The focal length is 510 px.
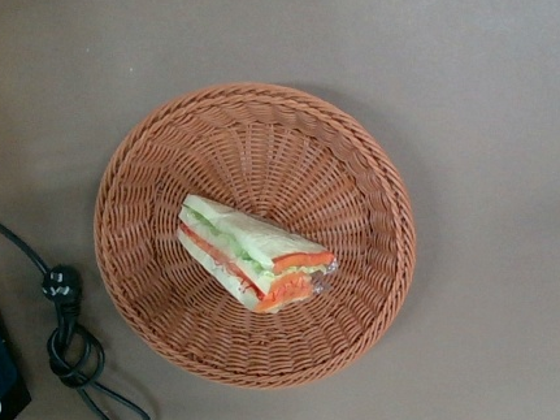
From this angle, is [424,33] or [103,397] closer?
[424,33]

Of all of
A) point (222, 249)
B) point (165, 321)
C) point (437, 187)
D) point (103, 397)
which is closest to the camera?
point (222, 249)

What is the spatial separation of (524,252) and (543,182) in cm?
7.2

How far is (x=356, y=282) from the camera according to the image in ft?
1.656

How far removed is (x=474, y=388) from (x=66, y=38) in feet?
1.787

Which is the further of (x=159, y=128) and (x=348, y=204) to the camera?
(x=348, y=204)

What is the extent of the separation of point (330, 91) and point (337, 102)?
1.1 centimetres

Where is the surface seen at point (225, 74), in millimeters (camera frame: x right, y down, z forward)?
(-49, -124, 478)

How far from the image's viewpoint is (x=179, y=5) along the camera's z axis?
46.7 cm

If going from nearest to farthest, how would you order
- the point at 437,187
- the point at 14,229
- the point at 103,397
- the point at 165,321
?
the point at 437,187, the point at 165,321, the point at 14,229, the point at 103,397

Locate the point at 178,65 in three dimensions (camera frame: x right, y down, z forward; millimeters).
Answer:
(-92, -133, 481)

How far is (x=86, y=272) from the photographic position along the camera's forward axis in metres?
0.552

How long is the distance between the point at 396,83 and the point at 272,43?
11.9 cm

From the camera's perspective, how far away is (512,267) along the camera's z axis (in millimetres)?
492

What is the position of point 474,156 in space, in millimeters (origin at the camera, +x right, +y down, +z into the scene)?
(185, -51, 469)

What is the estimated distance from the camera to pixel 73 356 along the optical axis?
0.581 meters

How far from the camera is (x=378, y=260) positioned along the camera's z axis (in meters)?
0.477

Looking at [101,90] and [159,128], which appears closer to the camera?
[159,128]

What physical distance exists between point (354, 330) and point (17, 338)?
383 mm

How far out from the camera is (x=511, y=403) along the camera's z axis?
20.99 inches

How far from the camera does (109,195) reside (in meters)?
0.464

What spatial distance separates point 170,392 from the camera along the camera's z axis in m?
0.581

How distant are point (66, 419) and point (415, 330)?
0.426 meters
